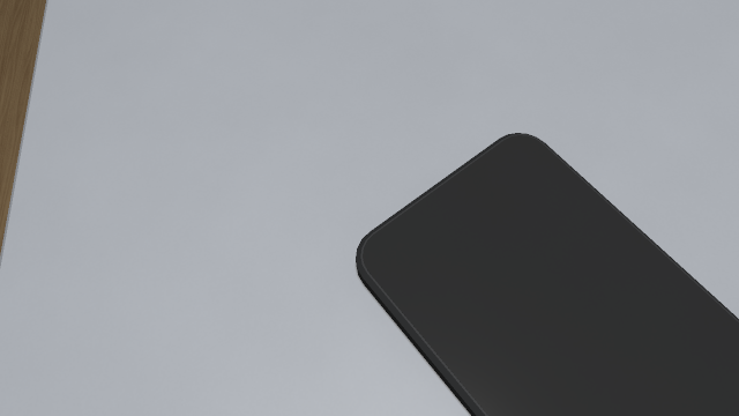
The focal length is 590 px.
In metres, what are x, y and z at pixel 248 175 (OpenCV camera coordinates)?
(-0.038, -0.010, 0.189)

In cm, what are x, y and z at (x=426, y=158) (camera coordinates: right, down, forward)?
(1.8, -1.6, 19.1)

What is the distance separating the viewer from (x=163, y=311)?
169 millimetres

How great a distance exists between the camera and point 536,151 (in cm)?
18.1

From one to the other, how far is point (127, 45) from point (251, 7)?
0.153ft

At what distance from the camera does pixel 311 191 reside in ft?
0.610

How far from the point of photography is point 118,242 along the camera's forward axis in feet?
0.588

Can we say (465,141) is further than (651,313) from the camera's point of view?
Yes

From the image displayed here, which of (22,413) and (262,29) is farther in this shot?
(262,29)

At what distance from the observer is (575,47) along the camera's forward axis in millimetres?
210

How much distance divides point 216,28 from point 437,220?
11.2 centimetres

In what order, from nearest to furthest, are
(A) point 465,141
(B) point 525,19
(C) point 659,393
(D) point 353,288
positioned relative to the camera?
1. (C) point 659,393
2. (D) point 353,288
3. (A) point 465,141
4. (B) point 525,19

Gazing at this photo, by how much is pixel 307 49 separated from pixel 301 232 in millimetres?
72

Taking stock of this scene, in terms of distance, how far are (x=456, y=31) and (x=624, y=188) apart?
0.081 m

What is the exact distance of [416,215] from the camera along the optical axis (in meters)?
0.172

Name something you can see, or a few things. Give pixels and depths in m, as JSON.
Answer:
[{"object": "phone", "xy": [547, 296], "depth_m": 0.161}]

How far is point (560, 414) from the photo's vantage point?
147 mm

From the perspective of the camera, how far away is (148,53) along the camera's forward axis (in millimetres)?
213
